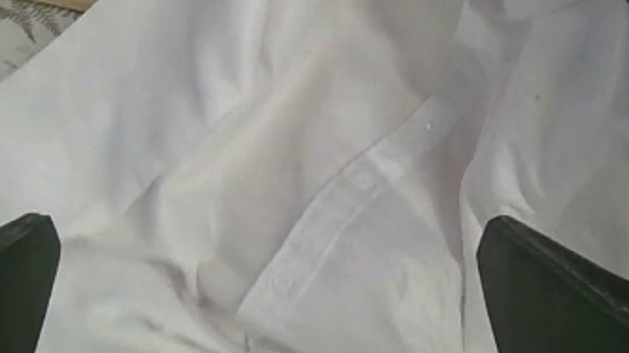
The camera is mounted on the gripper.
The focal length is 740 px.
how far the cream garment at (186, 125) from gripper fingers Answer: About 10.2 inches.
